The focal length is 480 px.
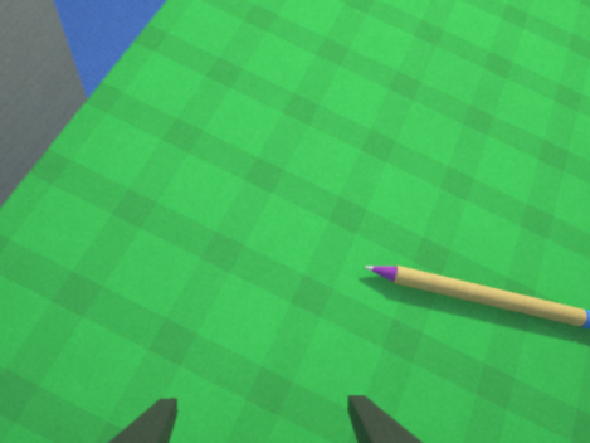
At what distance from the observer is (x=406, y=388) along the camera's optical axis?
0.200 meters

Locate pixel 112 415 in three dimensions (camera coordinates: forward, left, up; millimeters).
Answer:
(175, 68, -72)

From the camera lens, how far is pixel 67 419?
172mm

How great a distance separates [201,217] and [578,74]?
234 millimetres

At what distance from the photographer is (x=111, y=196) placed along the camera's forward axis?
0.685ft

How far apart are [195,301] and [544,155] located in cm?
19.5

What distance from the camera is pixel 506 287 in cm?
22.7

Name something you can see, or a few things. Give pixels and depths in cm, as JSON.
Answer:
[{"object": "pen", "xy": [492, 297], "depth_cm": 21.5}]

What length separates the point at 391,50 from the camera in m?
0.272

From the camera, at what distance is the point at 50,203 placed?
0.203m

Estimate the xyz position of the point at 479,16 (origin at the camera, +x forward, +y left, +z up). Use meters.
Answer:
(0.295, -0.109, 0.121)

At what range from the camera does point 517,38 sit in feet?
0.963

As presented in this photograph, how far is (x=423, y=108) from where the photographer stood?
0.852 ft
